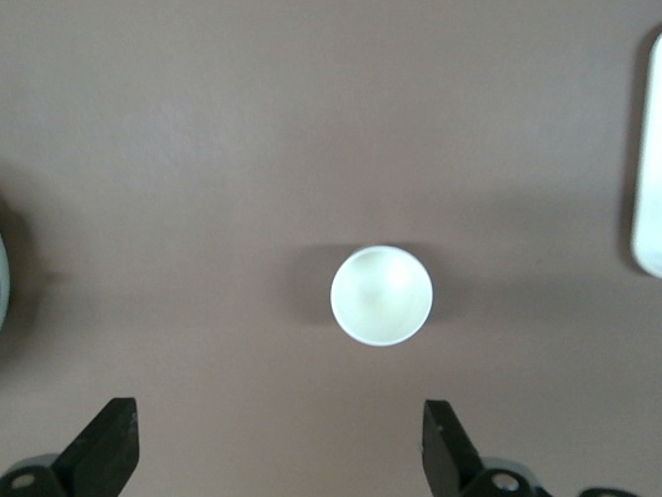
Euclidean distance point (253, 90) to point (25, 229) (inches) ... 10
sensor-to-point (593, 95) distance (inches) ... 17
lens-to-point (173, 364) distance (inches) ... 19
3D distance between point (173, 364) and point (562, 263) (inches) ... 15
